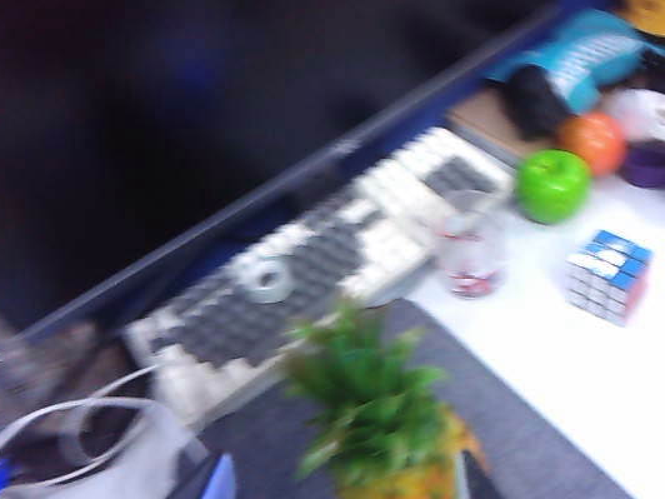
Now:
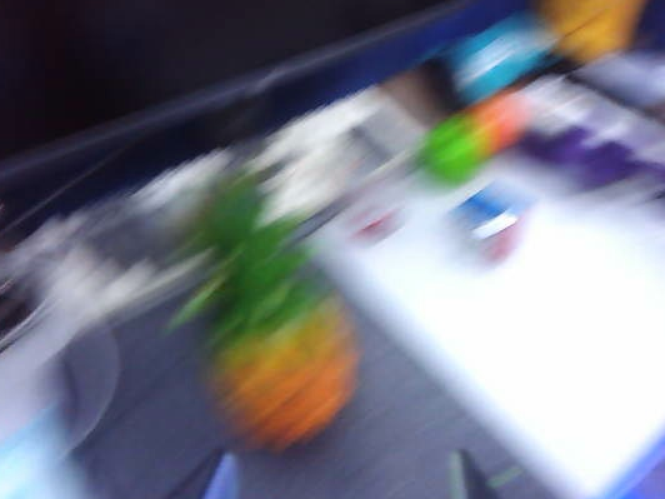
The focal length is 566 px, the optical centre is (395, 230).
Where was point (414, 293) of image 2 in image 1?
[534, 358]
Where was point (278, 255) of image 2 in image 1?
[393, 391]
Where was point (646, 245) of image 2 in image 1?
out of view
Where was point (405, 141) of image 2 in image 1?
[501, 174]
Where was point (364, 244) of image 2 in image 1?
[469, 300]
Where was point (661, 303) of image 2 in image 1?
out of view
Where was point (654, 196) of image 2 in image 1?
out of view
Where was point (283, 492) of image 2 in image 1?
out of view
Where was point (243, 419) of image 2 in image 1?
out of view
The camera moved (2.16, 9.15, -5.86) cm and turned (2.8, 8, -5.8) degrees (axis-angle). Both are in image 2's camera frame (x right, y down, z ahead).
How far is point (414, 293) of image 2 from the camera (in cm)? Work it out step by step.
In image 1: (534, 358)
Lens distortion: small
With the camera's turn undone = (534, 358) rotated by (-2.8, -8, 5.8) degrees = (439, 394)
Shift in y = 394 - 293 = 101 px
Pixels from centre = 394 - 230 = 164 px
Depth = (focal length * move down - pixels from centre * move ahead) / shift = (566 * 9.15 - 164 * (-5.86)) / 101 = (5178.9 - (-961.04)) / 101 = 6139.94 / 101 = 60.8 cm
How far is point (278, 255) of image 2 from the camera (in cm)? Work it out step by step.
In image 1: (393, 391)
Lens distortion: small
With the camera's turn undone = (393, 391) rotated by (-2.8, -8, 5.8) degrees = (295, 418)
Shift in y = 418 - 255 = 163 px
Pixels from centre = 418 - 230 = 188 px
Depth = (focal length * move down - pixels from centre * move ahead) / shift = (566 * 9.15 - 188 * (-5.86)) / 163 = (5178.9 - (-1101.68)) / 163 = 6280.58 / 163 = 38.5 cm
